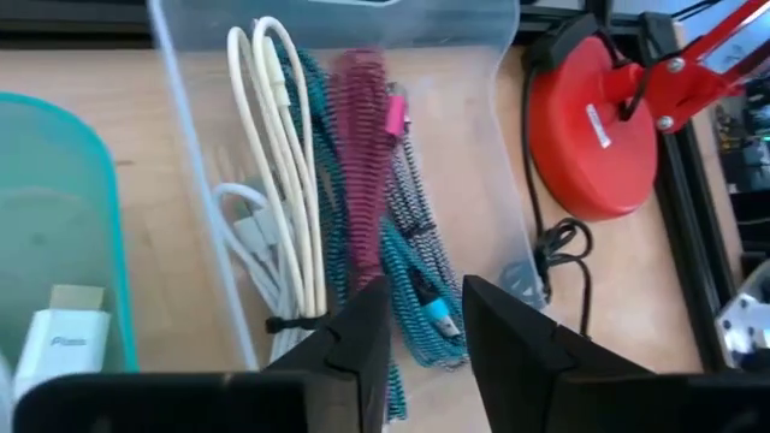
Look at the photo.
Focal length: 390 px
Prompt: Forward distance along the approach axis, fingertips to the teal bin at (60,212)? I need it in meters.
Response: I'd say 0.032 meters.

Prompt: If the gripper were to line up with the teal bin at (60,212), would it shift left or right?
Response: Hmm, left.

